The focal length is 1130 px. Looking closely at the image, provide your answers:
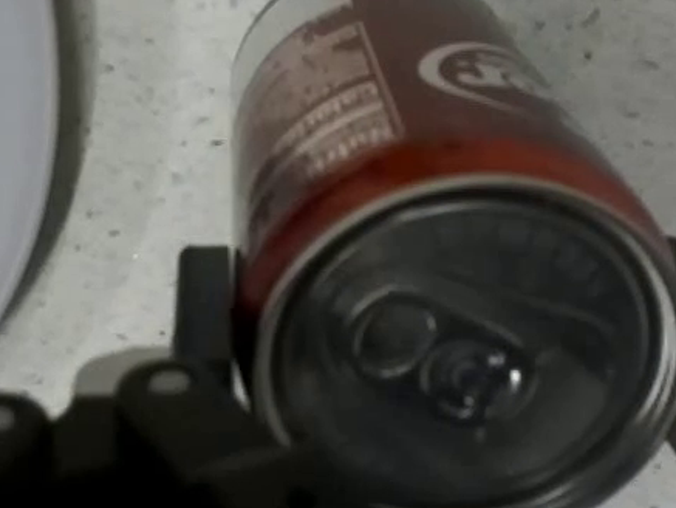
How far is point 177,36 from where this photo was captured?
22.7cm

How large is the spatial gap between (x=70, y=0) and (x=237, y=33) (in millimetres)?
34

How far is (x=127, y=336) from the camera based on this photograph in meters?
0.269

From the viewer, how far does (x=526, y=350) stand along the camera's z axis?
0.497 feet

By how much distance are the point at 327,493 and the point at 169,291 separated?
0.173 m

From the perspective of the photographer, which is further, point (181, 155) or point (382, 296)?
point (181, 155)

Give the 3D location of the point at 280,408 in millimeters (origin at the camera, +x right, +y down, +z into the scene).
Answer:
(-8, 20, 152)

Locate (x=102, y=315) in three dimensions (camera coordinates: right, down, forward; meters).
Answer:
(-0.056, 0.014, 0.265)

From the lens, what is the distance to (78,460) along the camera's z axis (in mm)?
116

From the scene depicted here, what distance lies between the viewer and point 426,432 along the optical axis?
156 millimetres

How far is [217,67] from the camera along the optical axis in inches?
9.15

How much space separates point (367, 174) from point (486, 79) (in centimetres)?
3.1

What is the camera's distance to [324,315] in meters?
0.148

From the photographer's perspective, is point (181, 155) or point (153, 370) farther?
point (181, 155)

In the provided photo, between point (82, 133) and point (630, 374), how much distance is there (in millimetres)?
132

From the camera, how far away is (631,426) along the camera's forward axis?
0.154 metres

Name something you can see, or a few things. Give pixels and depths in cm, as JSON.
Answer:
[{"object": "red can", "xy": [449, 243], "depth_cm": 14.5}]

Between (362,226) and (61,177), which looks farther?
(61,177)
